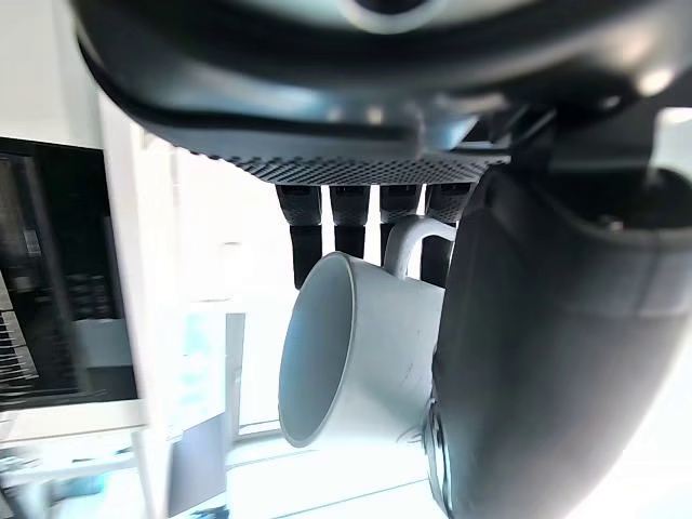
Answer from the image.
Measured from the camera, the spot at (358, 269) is 11.7 cm away.
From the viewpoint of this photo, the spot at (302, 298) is 14.2 cm away.
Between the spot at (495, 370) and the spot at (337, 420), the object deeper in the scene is the spot at (337, 420).
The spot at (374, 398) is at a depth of 9.8 cm.
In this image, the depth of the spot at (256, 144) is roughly 6.2 cm.
